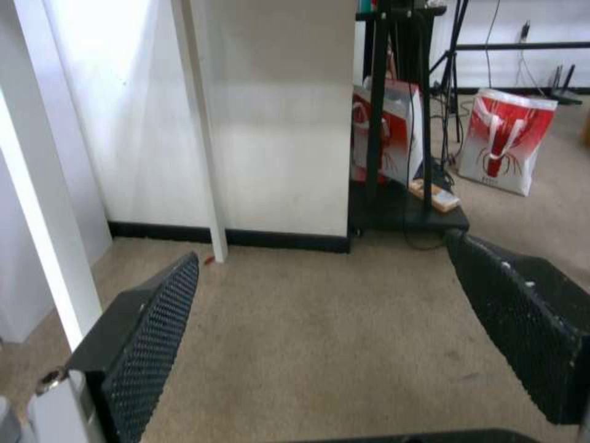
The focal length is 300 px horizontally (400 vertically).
**Estimate depth: the point at (329, 287). In inches, please. Digits only.**
36.9

**I wonder if the point at (271, 191) is further away from the camera than the point at (525, 115). (Y/N)**
N

**How far away does the point at (322, 285) sit from the point where this was shot? In inches, please. Digits only.**
37.3

**Of the point at (573, 210) and the point at (250, 215), is the latter farther from the camera? (Y/N)**
N

**In this picture, how far from the camera is the point at (531, 90)? In inches, please. Digits only.**
105.6

**Could you tell me how far apart the point at (531, 90) and the point at (250, 215) really are? In inches, please. Digits only.**
116.0

